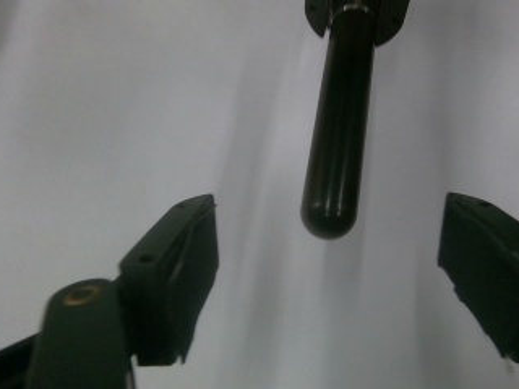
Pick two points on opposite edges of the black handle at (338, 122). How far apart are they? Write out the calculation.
True span: about 1.5 cm
Edge pixels: (317, 120), (365, 126)
Span in pixels = sqrt((365 - 317)^2 + (126 - 120)^2) = 48 px
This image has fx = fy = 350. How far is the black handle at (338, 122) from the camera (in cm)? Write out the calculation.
Distance = focal length * true span / span in pixels = 350 * 1.5 / 48 = 10.9 cm
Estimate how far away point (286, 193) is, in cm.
16.8
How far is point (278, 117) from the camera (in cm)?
17.7
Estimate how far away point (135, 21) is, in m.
0.184
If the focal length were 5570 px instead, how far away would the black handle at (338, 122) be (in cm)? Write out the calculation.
Distance = focal length * true span / span in pixels = 5570 * 1.5 / 48 = 174.1 cm
